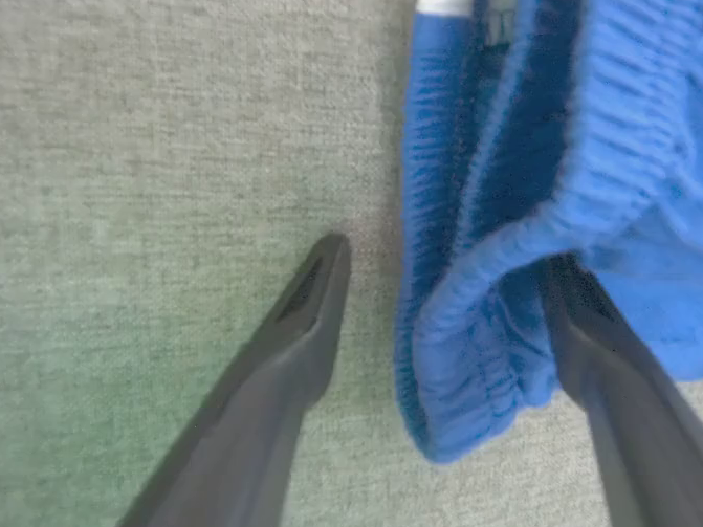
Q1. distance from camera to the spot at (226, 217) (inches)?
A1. 3.6

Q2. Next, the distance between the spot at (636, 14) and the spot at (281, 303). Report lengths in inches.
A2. 2.8

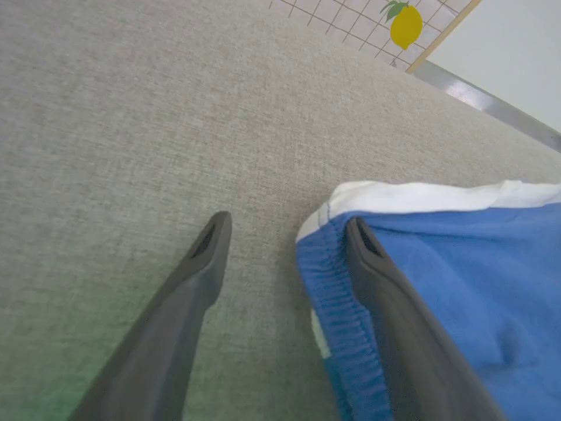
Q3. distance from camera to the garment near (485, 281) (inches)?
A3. 5.9

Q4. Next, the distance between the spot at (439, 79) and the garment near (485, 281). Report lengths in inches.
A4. 40.4

